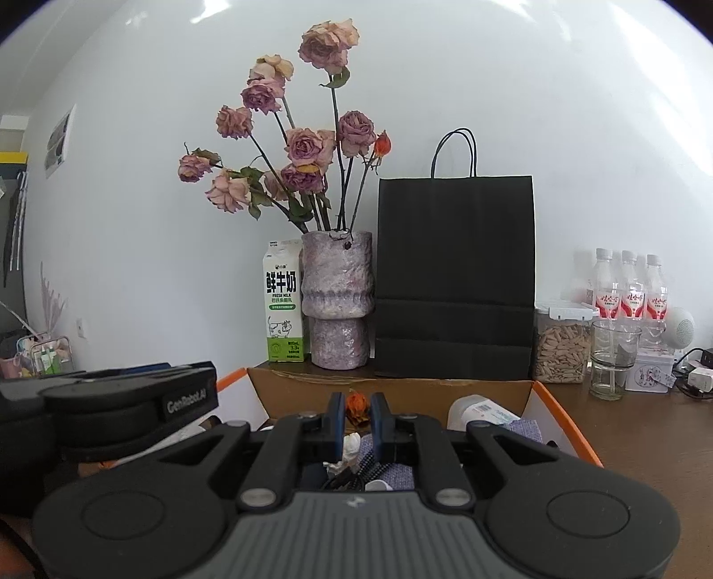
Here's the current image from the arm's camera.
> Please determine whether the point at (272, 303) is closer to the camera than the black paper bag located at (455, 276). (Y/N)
N.
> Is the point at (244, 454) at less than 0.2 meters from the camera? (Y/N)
Y.
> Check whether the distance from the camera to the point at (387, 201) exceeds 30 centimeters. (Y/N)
Y.
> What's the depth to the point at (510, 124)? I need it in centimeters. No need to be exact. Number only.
50
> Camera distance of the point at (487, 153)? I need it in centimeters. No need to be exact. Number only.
53
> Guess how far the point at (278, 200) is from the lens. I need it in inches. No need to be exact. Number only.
23
